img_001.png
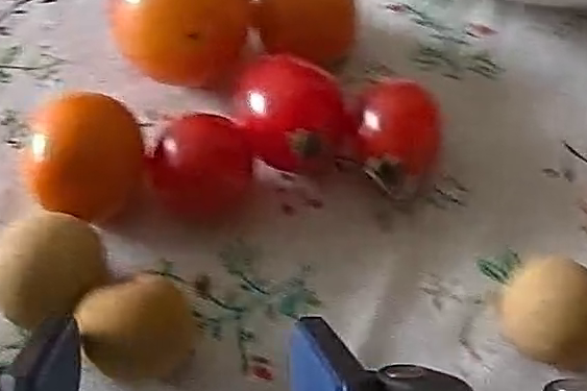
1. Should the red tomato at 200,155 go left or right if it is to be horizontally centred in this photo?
Right
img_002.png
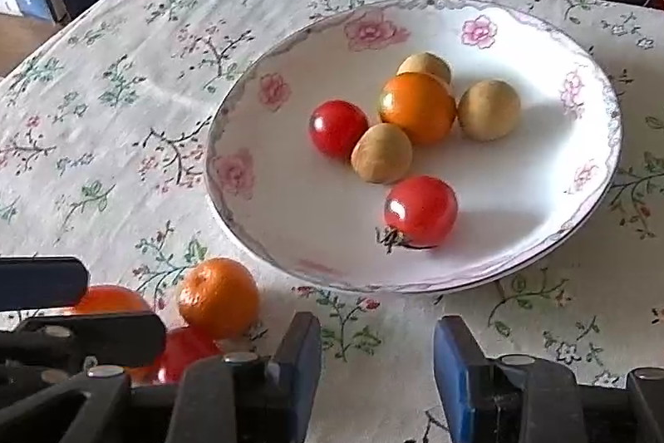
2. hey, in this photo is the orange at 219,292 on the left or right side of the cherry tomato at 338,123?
Left
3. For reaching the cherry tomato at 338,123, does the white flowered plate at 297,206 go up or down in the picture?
Up
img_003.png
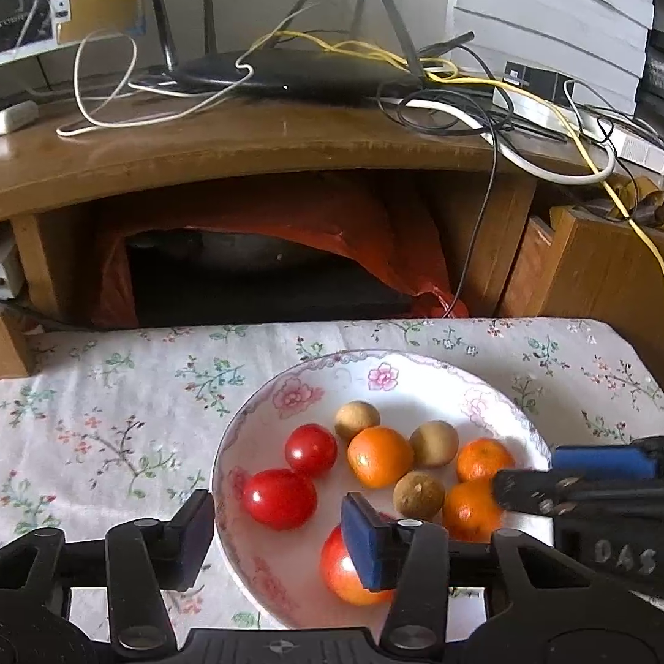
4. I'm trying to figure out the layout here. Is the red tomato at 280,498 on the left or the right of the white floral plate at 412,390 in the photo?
Left
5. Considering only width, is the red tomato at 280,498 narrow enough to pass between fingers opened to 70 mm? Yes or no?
Yes
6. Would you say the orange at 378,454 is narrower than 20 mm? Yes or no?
No
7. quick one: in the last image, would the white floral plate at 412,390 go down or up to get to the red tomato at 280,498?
Down
